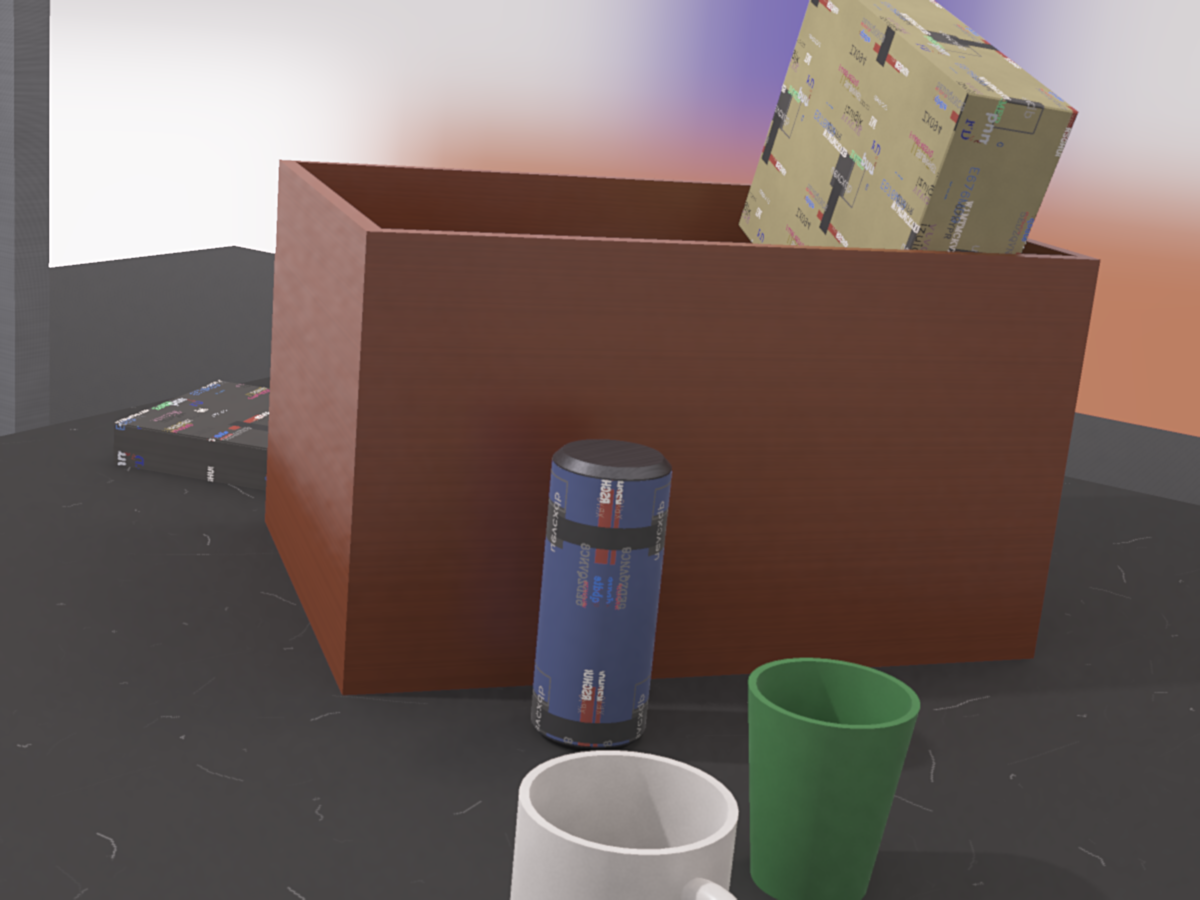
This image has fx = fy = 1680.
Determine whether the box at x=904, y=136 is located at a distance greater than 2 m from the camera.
no
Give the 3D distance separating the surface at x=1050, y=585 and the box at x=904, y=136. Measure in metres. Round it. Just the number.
0.33
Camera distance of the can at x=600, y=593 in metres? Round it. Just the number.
0.73
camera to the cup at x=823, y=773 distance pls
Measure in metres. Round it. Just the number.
0.62
